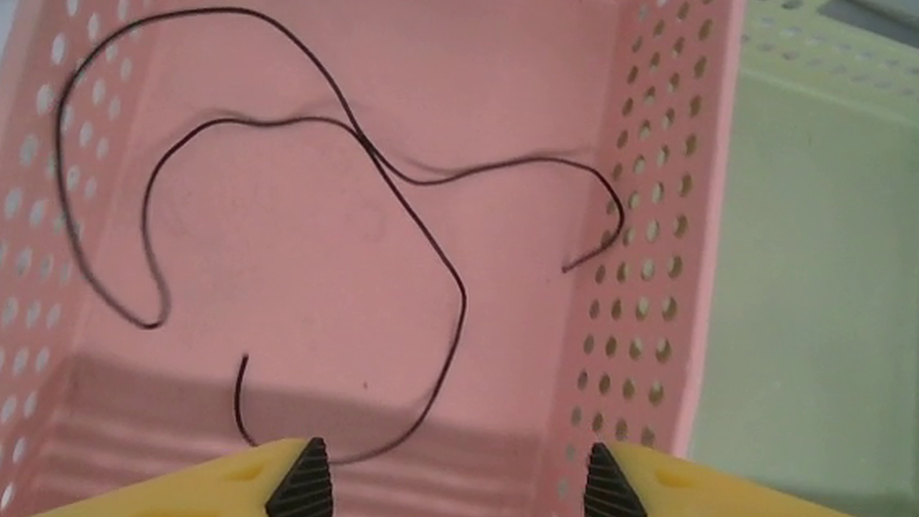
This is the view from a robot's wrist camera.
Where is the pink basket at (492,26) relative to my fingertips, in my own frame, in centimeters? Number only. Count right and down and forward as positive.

(1.1, -3.3, 23.2)

